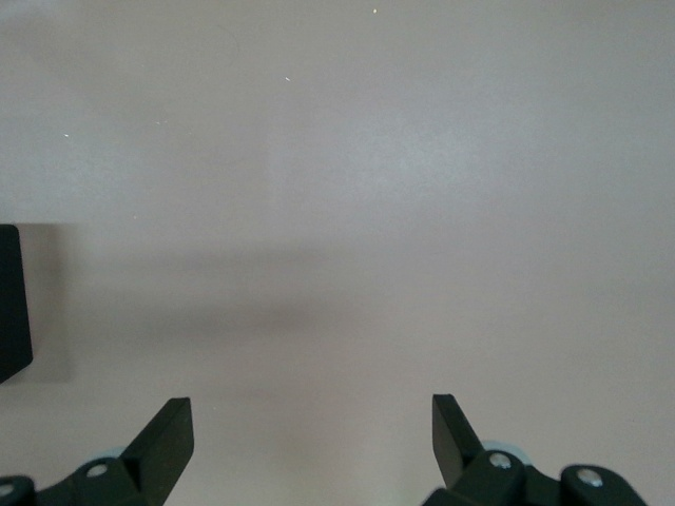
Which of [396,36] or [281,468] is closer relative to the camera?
[396,36]

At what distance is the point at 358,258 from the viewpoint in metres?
0.616

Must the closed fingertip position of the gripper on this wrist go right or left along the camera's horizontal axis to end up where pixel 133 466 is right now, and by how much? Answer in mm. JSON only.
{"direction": "left", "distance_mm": 48}

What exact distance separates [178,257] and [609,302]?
0.659m

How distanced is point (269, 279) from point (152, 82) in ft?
1.097

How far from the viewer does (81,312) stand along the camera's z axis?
25.11 inches

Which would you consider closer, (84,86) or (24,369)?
(84,86)

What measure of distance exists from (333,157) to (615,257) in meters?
0.447

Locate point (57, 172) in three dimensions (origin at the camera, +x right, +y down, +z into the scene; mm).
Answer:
(-426, -124, 609)

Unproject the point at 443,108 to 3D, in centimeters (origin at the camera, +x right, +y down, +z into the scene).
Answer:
(14.8, -21.1, 58.4)

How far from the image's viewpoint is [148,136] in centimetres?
59.9

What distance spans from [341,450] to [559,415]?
352mm

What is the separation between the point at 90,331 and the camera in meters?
0.642

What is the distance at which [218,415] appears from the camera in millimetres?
655

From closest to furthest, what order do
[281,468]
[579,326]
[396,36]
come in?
[396,36], [579,326], [281,468]

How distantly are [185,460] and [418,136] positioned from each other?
1.745 ft

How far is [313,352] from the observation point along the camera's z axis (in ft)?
2.091

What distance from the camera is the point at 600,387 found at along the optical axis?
0.634 m

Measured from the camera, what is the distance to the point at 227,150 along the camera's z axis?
1.966 feet

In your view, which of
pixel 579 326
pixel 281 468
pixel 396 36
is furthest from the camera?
pixel 281 468

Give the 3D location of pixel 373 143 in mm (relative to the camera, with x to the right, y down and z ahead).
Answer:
(49, -161, 593)

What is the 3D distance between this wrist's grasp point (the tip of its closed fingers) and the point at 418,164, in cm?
48.8

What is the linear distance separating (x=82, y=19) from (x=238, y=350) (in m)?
0.534

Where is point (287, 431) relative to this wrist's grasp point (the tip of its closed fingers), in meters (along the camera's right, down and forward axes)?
(-0.074, 0.226, 0.493)

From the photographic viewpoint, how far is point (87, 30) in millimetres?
581

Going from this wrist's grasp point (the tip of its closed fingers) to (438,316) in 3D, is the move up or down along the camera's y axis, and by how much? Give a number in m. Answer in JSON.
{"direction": "down", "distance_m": 0.035}

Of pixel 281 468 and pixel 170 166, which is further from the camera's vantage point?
pixel 281 468
